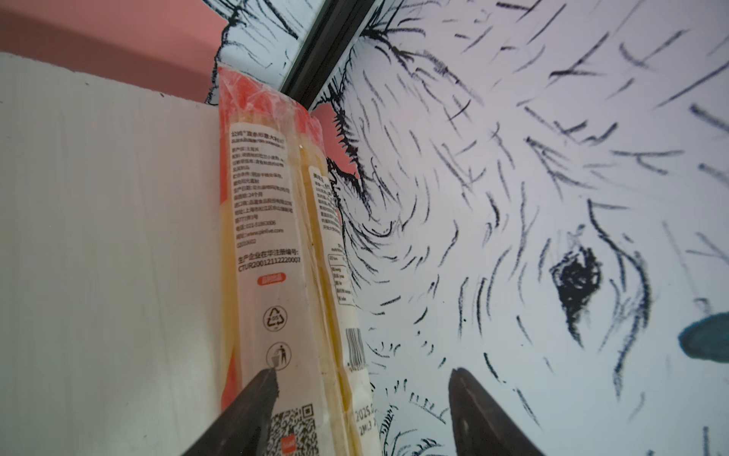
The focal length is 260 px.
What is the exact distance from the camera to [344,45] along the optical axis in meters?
0.29

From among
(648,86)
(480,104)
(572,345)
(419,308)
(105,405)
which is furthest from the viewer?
(419,308)

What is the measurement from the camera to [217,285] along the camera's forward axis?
0.14m

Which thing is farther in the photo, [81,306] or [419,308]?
[419,308]

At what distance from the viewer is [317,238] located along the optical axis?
6.13 inches

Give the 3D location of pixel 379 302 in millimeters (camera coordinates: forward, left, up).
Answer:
(304, -21, -74)

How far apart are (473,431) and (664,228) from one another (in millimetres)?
172

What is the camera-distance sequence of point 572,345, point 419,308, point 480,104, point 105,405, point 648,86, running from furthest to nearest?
1. point 419,308
2. point 480,104
3. point 572,345
4. point 648,86
5. point 105,405

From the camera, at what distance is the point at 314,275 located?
14.2 cm

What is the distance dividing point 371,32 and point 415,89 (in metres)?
0.09

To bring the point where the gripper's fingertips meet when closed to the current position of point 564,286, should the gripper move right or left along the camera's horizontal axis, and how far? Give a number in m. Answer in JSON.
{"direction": "right", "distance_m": 0.145}

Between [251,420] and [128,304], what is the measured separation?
84mm

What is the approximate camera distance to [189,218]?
14.7cm

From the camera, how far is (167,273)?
0.13 metres

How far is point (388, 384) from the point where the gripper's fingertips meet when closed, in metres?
0.24

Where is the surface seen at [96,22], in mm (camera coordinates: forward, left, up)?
(218, 226, 170)

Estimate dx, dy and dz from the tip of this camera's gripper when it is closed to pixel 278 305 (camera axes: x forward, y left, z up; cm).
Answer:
(2.9, 3.9, 1.9)

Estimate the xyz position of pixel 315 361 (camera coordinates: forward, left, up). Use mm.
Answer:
(120, 22, -55)

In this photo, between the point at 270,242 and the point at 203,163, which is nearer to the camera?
the point at 270,242

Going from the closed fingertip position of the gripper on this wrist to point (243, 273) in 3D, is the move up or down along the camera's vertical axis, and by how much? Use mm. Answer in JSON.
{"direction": "up", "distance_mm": 33}

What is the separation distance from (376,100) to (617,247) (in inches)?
9.35

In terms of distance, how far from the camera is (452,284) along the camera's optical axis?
0.24 meters

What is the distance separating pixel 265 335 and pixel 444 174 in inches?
7.58

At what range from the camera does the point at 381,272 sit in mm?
296

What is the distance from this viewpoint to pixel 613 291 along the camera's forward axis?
0.16 meters

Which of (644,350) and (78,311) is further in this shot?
(644,350)

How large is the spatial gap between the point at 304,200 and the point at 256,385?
102 millimetres
